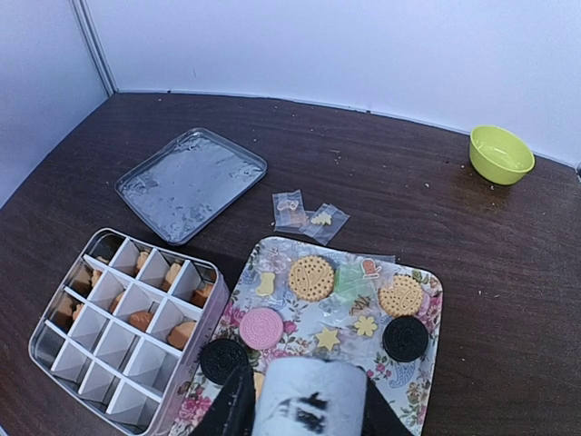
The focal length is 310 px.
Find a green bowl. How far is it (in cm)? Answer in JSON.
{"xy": [497, 168], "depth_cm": 36.5}
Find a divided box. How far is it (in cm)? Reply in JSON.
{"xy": [146, 379], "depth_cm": 24.0}
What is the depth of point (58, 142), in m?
0.61
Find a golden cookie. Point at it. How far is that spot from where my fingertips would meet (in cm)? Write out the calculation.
Where the fingertips would meet: pixel (299, 380), depth ≈ 9.2 cm
Golden cookie: pixel (311, 274), depth ≈ 31.2 cm
Ahead = object depth - fingertip depth = 31.2 - 9.2 = 22.0 cm
Right of the fingertips ≈ 1.6 cm
Down from the fingertips ≈ 0.6 cm
Distance = √(ahead² + right² + down²) = √(22.0² + 1.6² + 0.6²) = 22.1 cm
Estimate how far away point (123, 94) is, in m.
0.68
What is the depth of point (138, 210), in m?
0.41
